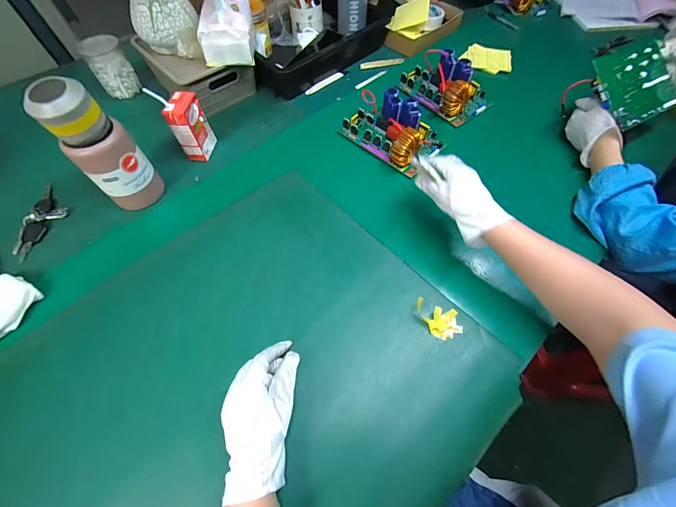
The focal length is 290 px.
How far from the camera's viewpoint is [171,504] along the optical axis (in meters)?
0.33

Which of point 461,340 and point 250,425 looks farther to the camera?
point 461,340

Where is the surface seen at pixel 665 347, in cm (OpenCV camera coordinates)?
(29.7, 8.6, 26.6)

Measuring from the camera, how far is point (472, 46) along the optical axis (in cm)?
76.7

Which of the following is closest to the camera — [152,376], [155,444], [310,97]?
[155,444]

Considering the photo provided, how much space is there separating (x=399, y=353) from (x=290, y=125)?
0.52 metres

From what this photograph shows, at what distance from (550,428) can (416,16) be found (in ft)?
4.07

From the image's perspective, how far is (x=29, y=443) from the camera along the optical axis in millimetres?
349

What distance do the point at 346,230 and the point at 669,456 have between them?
0.41m

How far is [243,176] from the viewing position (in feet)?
1.90

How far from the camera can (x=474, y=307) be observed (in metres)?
0.46

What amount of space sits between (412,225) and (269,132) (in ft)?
1.20

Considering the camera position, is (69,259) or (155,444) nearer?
(155,444)

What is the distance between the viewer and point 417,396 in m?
0.38

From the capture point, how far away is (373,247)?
1.592 ft

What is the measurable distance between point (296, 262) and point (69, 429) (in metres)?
0.35

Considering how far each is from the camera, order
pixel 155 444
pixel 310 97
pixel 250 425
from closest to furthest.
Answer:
pixel 250 425 → pixel 155 444 → pixel 310 97

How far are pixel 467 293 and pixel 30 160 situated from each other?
863mm

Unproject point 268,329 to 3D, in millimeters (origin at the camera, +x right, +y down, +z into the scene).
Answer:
(-100, 109, 422)

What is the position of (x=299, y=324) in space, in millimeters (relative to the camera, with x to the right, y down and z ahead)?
(-56, 103, 426)

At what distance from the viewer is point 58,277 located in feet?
1.52

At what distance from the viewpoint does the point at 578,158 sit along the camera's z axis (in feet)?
1.82

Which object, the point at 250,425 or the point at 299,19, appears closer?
the point at 250,425
